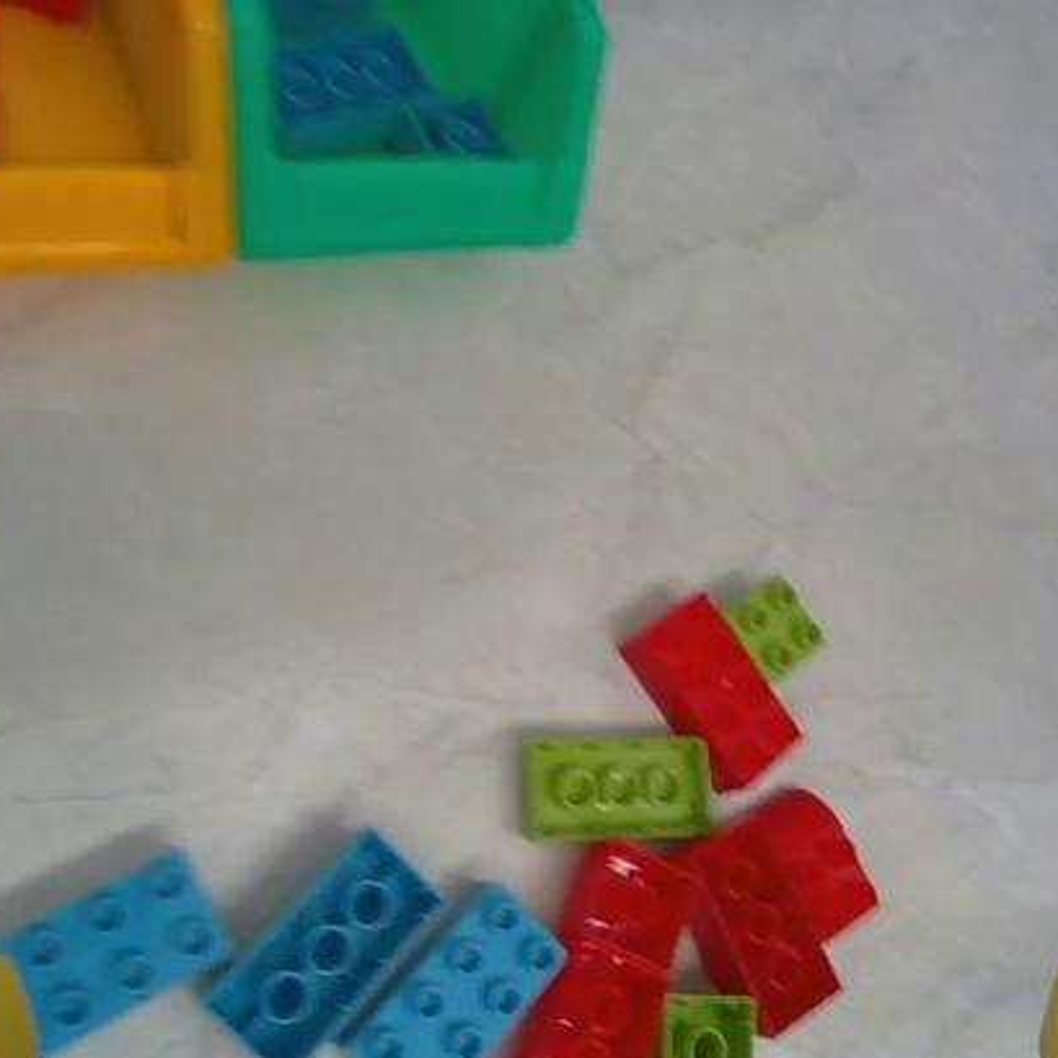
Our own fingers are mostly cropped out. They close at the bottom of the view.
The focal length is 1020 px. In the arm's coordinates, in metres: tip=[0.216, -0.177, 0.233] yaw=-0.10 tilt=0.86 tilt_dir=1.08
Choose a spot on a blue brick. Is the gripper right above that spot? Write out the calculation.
Blue brick: at (288, 997)
Where the gripper would land: (235, 981)
Gap right in the picture ~ 0.014 m
Gap up in the picture ~ -0.005 m
Picture right, in the arm's axes = (cos(yaw), sin(yaw)) = (cos(-0.10), sin(-0.10)) = (0.995, -0.100)
Picture up, in the arm's axes = (-sin(yaw), cos(yaw)) = (0.100, 0.995)
Move = gap right * picture right + gap up * picture up = 0.014 * (0.995, -0.100) + (-0.005) * (0.100, 0.995) = (0.013, -0.006) m
Target = tip + move = (0.216, -0.177) + (0.013, -0.006) = (0.229, -0.183) m
Length of the move = sqrt(0.013**2 + (-0.006)**2) = 0.014 m
Lined up (within 0.02 m)? 0.014 < 0.02, so yes
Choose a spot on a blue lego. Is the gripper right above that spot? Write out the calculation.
Blue lego: at (138, 937)
Where the gripper would land: (235, 981)
Gap right in the picture ~ -0.025 m
Gap up in the picture ~ 0.011 m
Picture right, in the arm's axes = (cos(yaw), sin(yaw)) = (cos(-0.10), sin(-0.10)) = (0.995, -0.100)
Picture up, in the arm's axes = (-sin(yaw), cos(yaw)) = (0.100, 0.995)
Move = gap right * picture right + gap up * picture up = -0.025 * (0.995, -0.100) + 0.011 * (0.100, 0.995) = (-0.024, 0.013) m
Target = tip + move = (0.216, -0.177) + (-0.024, 0.013) = (0.192, -0.164) m
Length of the move = sqrt((-0.024)**2 + 0.013**2) = 0.027 m
Lined up (within 0.02 m)? 0.027 >= 0.02, so no
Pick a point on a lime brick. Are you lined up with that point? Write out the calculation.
Lime brick: at (591, 787)
Where the gripper would land: (235, 981)
Gap right in the picture ~ 0.108 m
Gap up in the picture ~ 0.057 m
Picture right, in the arm's axes = (cos(yaw), sin(yaw)) = (cos(-0.10), sin(-0.10)) = (0.995, -0.100)
Picture up, in the arm's axes = (-sin(yaw), cos(yaw)) = (0.100, 0.995)
Move = gap right * picture right + gap up * picture up = 0.108 * (0.995, -0.100) + 0.057 * (0.100, 0.995) = (0.113, 0.046) m
Target = tip + move = (0.216, -0.177) + (0.113, 0.046) = (0.329, -0.131) m
Length of the move = sqrt(0.113**2 + 0.046**2) = 0.122 m
Lined up (within 0.02 m)? 0.122 >= 0.02, so no
